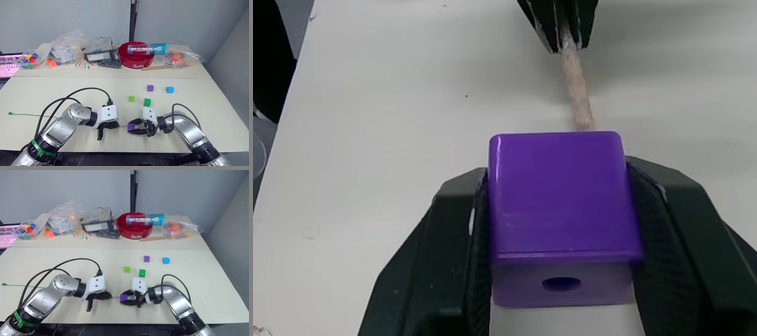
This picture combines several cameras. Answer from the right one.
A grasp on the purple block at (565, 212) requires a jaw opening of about 3 cm.
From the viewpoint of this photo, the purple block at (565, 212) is 8 cm away.
